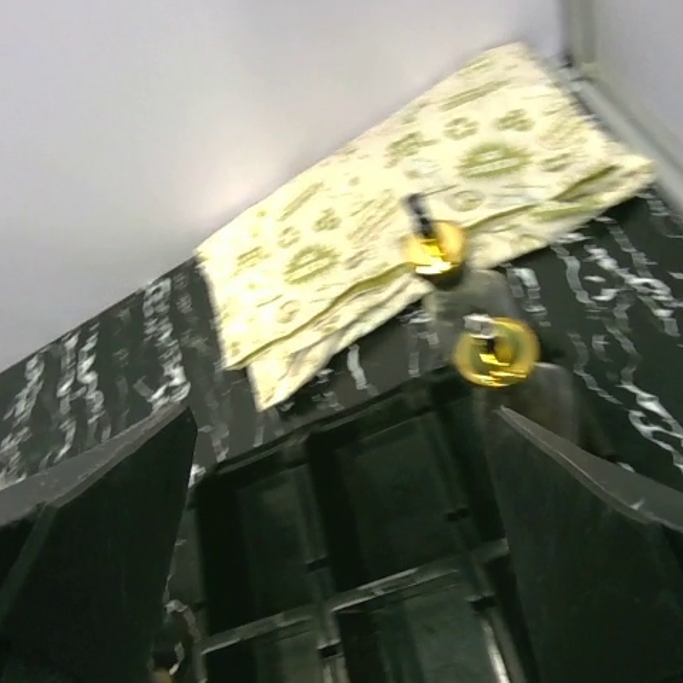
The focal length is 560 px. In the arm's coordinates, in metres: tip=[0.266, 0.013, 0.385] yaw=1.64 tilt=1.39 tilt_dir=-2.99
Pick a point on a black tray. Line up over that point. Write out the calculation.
Black tray: pixel (342, 555)
Where the gripper would land: (539, 571)
Gap right in the image ≈ -0.151 m
Gap up in the image ≈ 0.016 m
Image right, in the arm's axes = (cos(yaw), sin(yaw)) = (cos(1.64), sin(1.64)) = (-0.069, 0.998)
Image up, in the arm's axes = (-sin(yaw), cos(yaw)) = (-0.998, -0.069)
Move = gap right × image right + gap up × image up = -0.151 × (-0.069, 0.998) + 0.016 × (-0.998, -0.069) = (-0.006, -0.152) m
Goal = tip + move = (0.266, 0.013) + (-0.006, -0.152) = (0.260, -0.139) m
Distance to move = √((-0.006)² + (-0.152)²) = 0.152 m
Lined up to begin with (within 0.02 m)? 0.152 ≥ 0.02, so no
